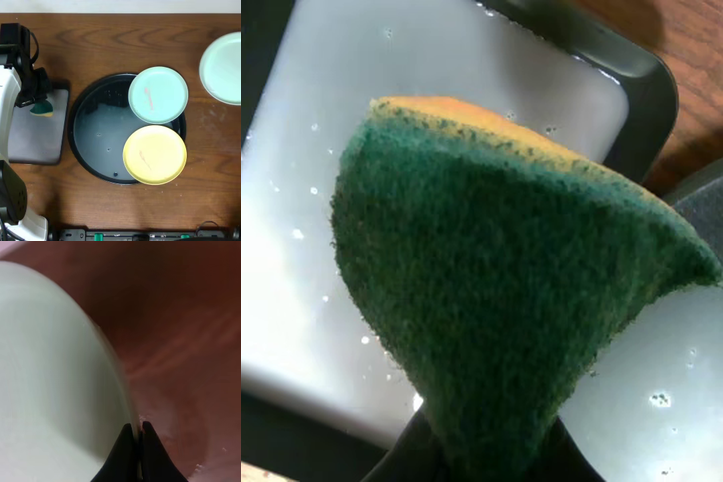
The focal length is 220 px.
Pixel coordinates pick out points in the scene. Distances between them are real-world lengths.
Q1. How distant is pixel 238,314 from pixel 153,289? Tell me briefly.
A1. Estimated: 140 mm.

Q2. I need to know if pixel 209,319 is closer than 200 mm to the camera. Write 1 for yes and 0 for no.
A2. 0

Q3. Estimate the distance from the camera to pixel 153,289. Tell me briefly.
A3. It's roughly 361 mm from the lens.

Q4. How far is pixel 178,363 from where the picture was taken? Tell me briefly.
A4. I'd say 337 mm.

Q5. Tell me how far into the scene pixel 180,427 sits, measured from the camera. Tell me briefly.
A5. Its depth is about 326 mm.

